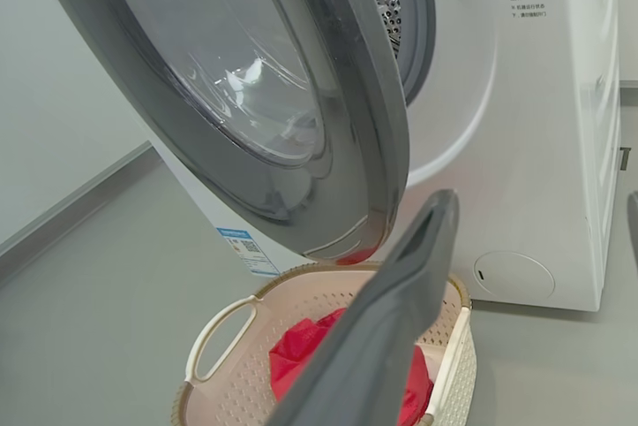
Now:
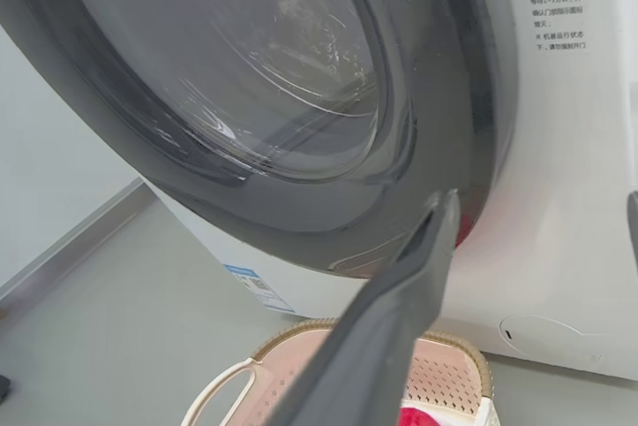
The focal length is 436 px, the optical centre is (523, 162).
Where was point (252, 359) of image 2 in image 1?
[254, 296]
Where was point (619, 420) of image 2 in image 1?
[573, 346]
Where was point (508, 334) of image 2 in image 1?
[481, 275]
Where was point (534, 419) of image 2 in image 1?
[502, 350]
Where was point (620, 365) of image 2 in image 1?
[575, 297]
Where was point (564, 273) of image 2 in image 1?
[529, 208]
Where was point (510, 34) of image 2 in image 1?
[493, 6]
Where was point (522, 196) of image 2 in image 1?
[497, 138]
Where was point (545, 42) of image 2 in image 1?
[518, 12]
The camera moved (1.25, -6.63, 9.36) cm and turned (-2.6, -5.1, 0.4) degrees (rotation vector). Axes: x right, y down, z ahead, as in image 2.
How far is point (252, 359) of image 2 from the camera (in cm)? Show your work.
In image 1: (254, 296)
Lens distortion: small
With the camera's turn undone = (254, 296) rotated by (2.6, 5.1, -0.4) degrees = (309, 270)
Disparity in y = 270 - 359 = -89 px
Pixels from centre = 270 - 162 = 108 px
Depth = (focal length * move down - pixels from centre * move ahead) / disparity = (436 * (-6.63) - 108 * 9.36) / (-89) = (-2890.68 - 1010.88) / (-89) = -3901.56 / (-89) = 43.8 cm
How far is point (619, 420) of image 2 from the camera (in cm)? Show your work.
In image 1: (573, 346)
Lens distortion: small
With the camera's turn undone = (573, 346) rotated by (2.6, 5.1, -0.4) degrees = (613, 325)
Disparity in y = 325 - 420 = -95 px
Pixels from centre = 325 - 162 = 163 px
Depth = (focal length * move down - pixels from centre * move ahead) / disparity = (436 * (-6.63) - 163 * 9.36) / (-95) = (-2890.68 - 1525.68) / (-95) = -4416.36 / (-95) = 46.5 cm
